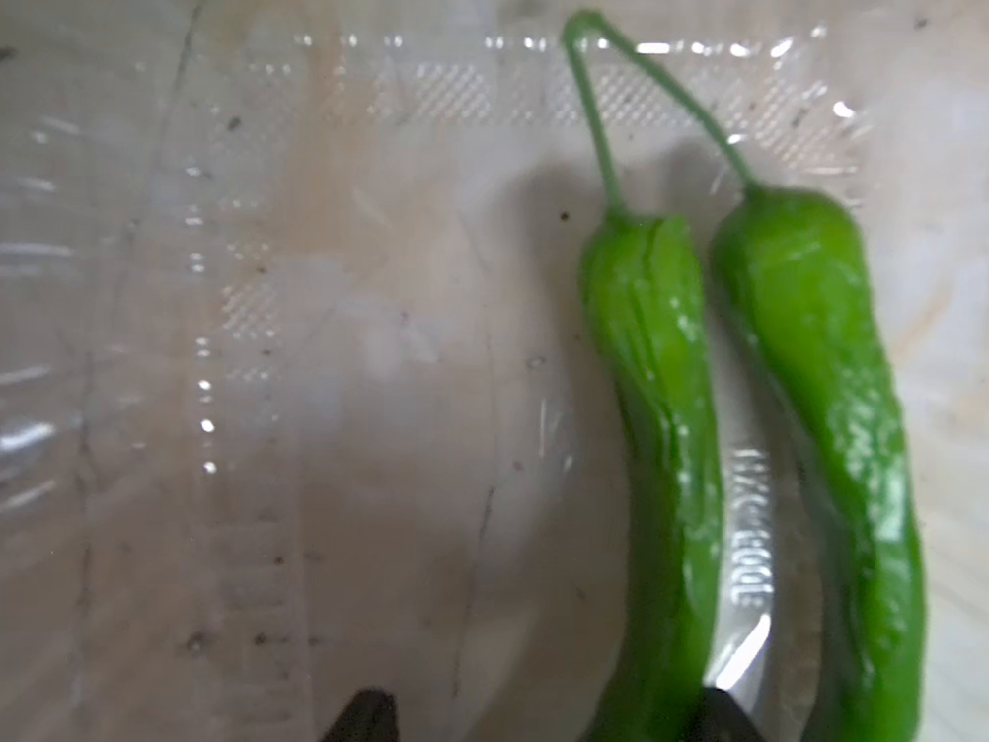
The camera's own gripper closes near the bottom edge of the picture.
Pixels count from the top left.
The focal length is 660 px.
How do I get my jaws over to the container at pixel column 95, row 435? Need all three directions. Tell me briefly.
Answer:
That's 6 centimeters left, 4 centimeters up and 2 centimeters forward.
